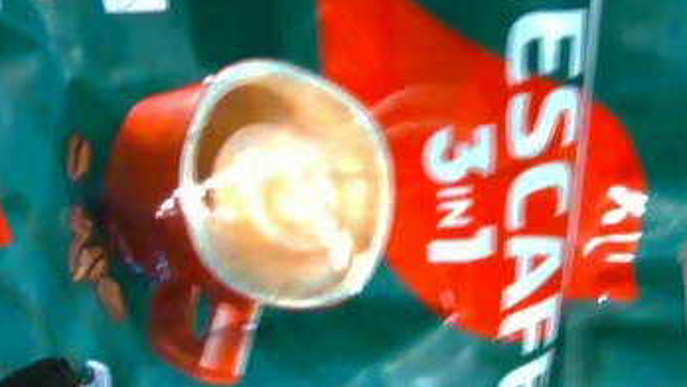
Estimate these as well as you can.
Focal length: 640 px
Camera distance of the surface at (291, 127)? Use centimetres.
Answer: 13.9
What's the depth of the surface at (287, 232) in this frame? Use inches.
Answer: 5.8
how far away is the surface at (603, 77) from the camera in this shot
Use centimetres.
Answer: 16.6
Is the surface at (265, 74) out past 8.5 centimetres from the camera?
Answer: yes
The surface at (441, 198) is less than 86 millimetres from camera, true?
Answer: no
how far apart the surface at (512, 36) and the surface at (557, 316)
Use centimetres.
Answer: 7.7
